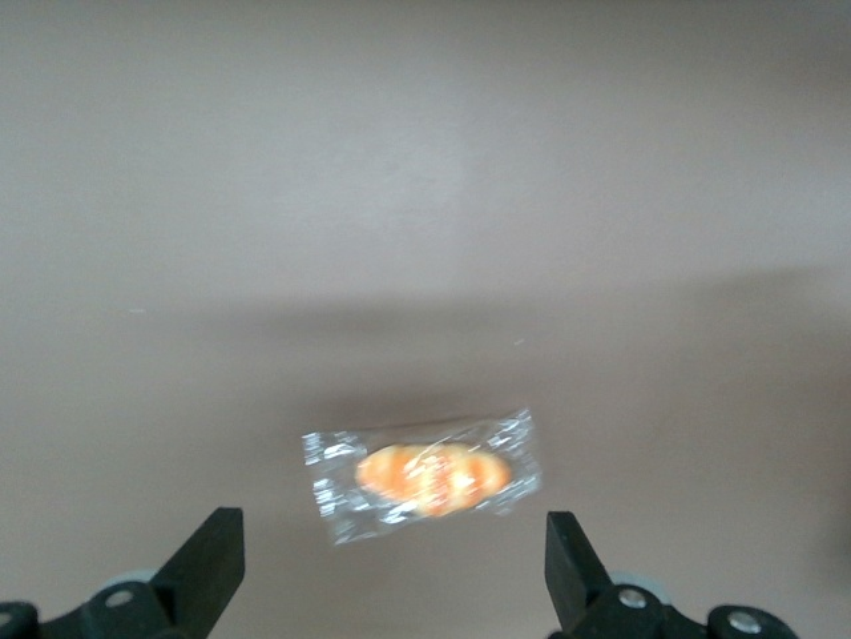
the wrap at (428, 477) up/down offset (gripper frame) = down by 0.131 metres
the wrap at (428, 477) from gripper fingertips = 0.310 metres
